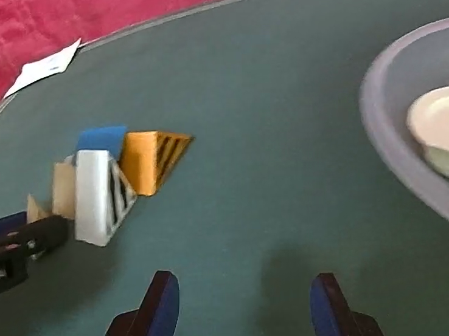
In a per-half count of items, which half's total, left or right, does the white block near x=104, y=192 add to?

left

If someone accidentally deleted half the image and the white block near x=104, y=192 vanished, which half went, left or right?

left

